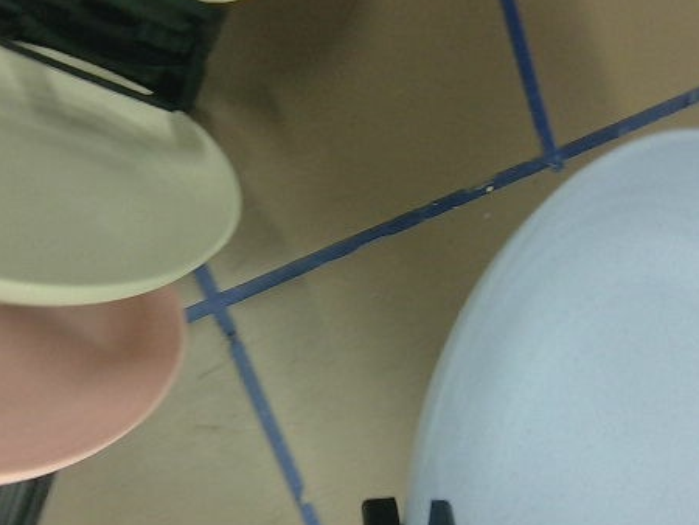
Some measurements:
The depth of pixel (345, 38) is 0.42 metres.
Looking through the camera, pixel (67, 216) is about 0.29 metres away.
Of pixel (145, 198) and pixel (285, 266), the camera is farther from pixel (285, 266).
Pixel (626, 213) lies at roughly 0.18 metres from the camera.
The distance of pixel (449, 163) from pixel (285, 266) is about 0.12 metres.
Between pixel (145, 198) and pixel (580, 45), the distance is 0.29 metres.
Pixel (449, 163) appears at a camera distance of 0.45 metres.
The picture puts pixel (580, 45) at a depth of 0.45 metres.
